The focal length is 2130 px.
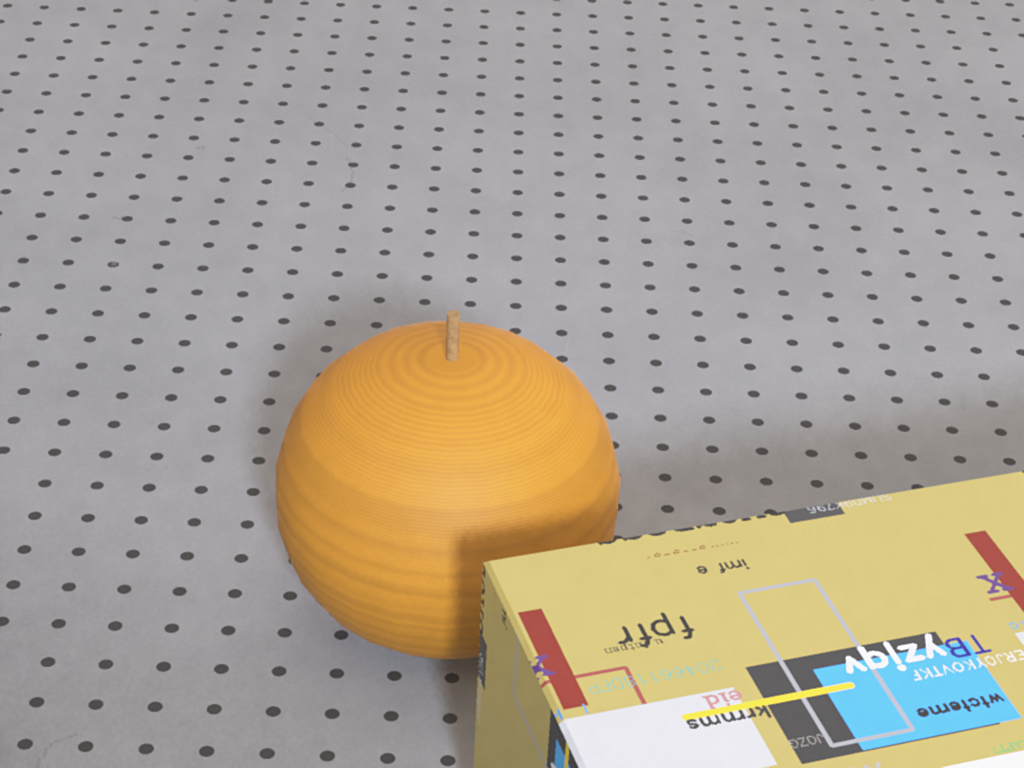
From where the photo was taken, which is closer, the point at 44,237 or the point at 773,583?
the point at 773,583

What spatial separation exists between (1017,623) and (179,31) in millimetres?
394

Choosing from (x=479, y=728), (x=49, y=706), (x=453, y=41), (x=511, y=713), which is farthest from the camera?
(x=453, y=41)

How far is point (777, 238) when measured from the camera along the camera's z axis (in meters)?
0.578

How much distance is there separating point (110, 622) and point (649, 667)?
0.145 m

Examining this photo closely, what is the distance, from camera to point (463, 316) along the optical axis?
540 millimetres

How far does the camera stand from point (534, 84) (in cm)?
64.7

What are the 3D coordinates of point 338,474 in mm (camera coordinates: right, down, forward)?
(-33, 17, 401)

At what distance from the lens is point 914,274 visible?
0.566 meters

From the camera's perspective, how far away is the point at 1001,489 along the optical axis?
382 mm

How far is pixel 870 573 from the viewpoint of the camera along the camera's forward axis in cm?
36.1

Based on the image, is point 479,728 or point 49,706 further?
point 49,706

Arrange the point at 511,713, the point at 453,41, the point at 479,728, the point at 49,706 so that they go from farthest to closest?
1. the point at 453,41
2. the point at 49,706
3. the point at 479,728
4. the point at 511,713

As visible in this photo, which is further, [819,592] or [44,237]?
[44,237]

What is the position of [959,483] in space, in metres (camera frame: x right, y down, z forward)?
(0.080, 0.018, 0.383)

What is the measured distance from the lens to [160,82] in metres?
0.637

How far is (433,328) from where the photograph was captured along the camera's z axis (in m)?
0.422

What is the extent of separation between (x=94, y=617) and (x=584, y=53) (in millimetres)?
292

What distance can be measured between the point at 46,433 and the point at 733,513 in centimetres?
15.9

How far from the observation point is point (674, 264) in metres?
0.565

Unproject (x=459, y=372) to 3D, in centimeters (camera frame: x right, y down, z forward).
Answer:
(-1.0, -0.2, 40.7)

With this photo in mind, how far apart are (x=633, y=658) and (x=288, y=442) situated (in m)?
0.104

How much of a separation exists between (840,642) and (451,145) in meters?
0.297
